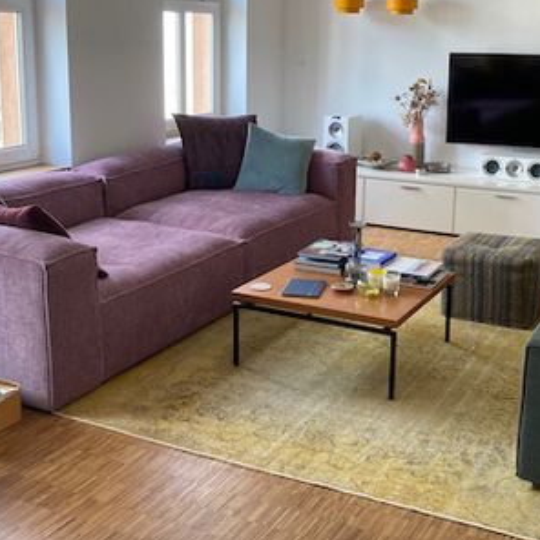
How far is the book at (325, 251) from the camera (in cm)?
457.2
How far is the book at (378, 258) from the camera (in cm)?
435.5
